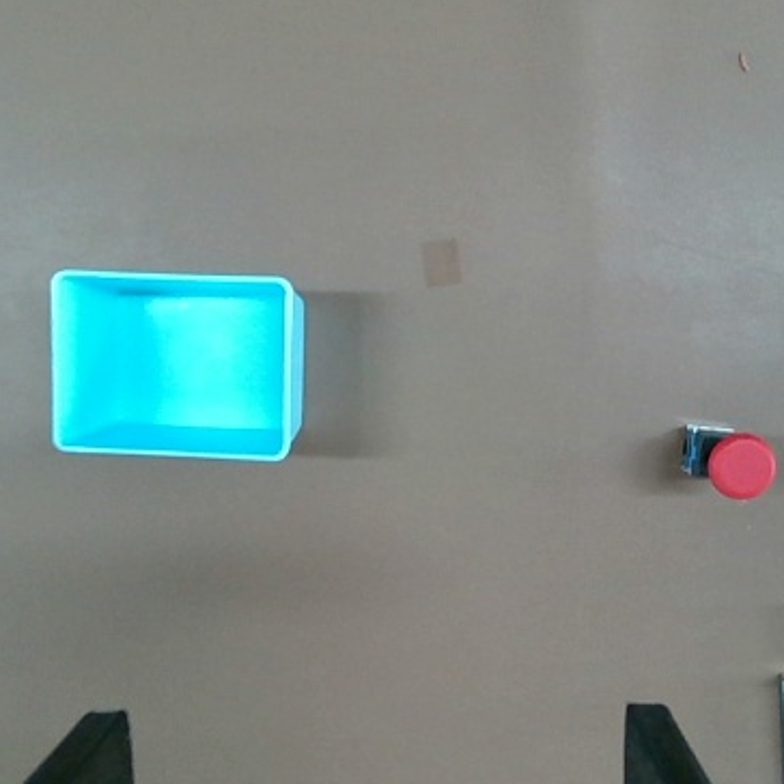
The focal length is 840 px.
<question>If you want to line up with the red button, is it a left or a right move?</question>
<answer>Right</answer>
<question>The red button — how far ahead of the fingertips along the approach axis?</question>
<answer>12.4 in</answer>
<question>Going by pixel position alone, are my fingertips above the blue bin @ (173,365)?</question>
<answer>No</answer>
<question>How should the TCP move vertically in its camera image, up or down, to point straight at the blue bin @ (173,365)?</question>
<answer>Up</answer>
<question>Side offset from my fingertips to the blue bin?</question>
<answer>6.5 in to the left</answer>
